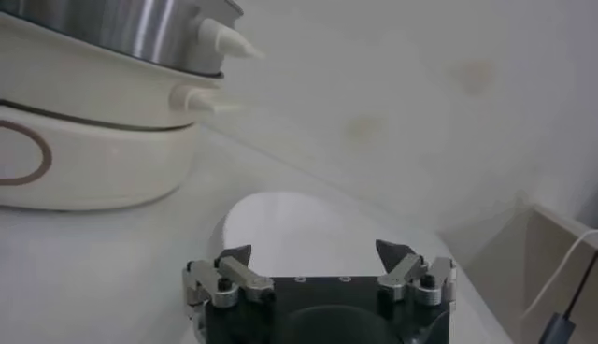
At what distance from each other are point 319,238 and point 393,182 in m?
0.31

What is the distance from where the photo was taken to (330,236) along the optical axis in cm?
43.4

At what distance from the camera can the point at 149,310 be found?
0.22 m

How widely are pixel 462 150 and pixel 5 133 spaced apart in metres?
0.68

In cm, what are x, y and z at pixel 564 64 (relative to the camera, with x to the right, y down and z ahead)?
(48.7, -20.7, 57.1)

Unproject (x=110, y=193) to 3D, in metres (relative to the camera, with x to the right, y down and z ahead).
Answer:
(-0.173, 0.016, 0.278)

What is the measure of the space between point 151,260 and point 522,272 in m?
0.75

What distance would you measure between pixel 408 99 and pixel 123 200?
20.78 inches

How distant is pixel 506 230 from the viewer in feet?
2.19

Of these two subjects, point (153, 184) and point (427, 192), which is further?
point (427, 192)

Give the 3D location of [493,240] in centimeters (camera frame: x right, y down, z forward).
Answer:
(42.1, 14.3, 67.7)

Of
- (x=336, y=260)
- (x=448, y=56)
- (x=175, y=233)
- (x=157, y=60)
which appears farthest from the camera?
(x=448, y=56)

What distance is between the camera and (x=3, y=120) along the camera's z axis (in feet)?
0.70

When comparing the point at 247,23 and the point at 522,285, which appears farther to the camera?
the point at 522,285

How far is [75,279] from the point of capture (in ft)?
0.72

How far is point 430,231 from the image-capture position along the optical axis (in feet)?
2.24

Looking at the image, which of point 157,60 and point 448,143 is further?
point 448,143

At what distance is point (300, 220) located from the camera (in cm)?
43.1

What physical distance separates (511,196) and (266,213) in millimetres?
547

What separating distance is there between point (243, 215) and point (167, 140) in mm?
115

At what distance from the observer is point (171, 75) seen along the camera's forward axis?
256 mm

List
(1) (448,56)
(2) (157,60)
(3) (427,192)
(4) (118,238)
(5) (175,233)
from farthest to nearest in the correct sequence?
(3) (427,192) > (1) (448,56) > (5) (175,233) > (4) (118,238) > (2) (157,60)

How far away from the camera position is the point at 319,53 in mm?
605
